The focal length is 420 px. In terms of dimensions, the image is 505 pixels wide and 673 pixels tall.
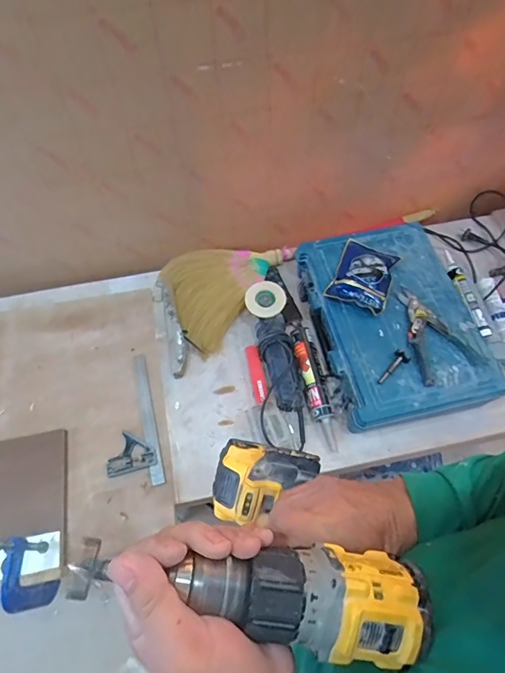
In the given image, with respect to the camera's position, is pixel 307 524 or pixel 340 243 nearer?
pixel 307 524

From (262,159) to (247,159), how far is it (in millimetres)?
38

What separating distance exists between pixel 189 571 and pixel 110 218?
37.73 inches

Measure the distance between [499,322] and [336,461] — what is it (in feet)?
1.79

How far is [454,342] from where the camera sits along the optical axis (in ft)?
3.00

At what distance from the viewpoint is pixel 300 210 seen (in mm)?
1155

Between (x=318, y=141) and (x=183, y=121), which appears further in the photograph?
(x=318, y=141)

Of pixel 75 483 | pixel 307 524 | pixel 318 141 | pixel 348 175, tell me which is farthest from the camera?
pixel 348 175

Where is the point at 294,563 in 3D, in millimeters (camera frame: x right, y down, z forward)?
(28, 152, 279)

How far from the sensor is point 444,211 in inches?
55.08

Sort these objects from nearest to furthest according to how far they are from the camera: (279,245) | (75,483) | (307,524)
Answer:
(307,524) → (75,483) → (279,245)

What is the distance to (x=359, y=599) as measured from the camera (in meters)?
0.27

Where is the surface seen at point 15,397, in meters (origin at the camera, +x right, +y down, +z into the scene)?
(-0.553, 0.143, 0.970)

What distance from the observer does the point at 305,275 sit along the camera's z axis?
3.557 ft

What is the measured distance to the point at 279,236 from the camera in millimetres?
1194

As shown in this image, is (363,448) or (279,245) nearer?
(363,448)

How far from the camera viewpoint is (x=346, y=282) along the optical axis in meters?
0.97

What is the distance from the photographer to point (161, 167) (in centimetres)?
94.2

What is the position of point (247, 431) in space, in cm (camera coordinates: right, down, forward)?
(-1.2, 21.8, 95.1)

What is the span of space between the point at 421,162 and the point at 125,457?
109.4cm

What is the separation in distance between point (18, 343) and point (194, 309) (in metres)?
0.43

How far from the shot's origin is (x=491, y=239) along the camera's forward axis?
1.23m

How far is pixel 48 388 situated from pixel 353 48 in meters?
0.97
